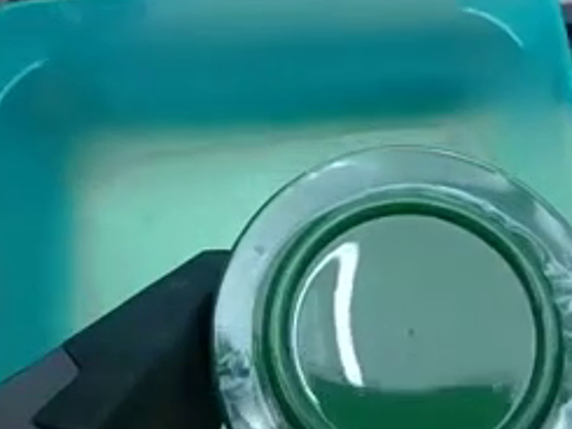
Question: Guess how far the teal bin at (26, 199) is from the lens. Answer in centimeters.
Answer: 18.1 cm

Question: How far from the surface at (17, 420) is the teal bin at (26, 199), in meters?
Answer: 0.129 m

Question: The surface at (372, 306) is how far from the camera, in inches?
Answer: 3.1 in

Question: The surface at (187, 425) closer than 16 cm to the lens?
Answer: yes

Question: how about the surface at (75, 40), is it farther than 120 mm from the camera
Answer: yes

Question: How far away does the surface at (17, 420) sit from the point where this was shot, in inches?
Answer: 2.4 in

